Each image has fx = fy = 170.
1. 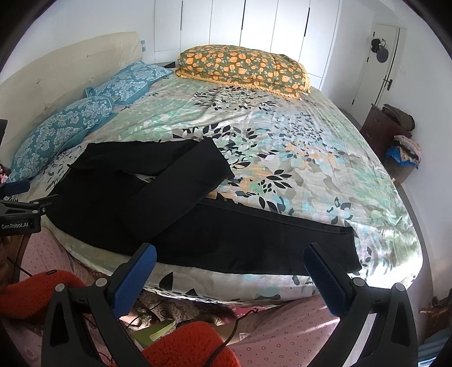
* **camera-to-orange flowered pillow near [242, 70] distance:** 915 millimeters
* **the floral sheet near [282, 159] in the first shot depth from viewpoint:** 550 millimeters
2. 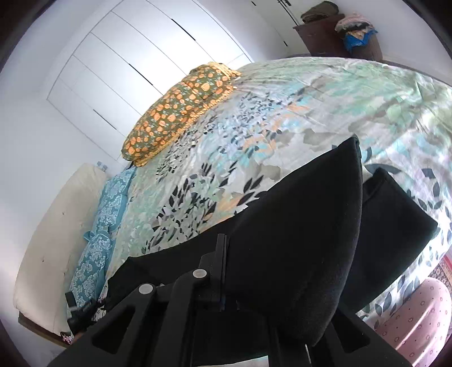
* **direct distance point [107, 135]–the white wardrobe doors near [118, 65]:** 987 millimeters
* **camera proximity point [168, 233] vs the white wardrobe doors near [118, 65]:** point [168, 233]
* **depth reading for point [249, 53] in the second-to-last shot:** 875 millimeters
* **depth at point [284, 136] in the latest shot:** 388 millimeters
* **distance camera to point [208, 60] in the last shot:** 1685 millimeters
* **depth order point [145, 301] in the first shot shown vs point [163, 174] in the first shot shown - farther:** point [145, 301] in the first shot shown
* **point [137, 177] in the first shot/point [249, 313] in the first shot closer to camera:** point [249, 313] in the first shot
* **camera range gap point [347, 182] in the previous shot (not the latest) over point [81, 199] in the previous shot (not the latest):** 142 millimeters
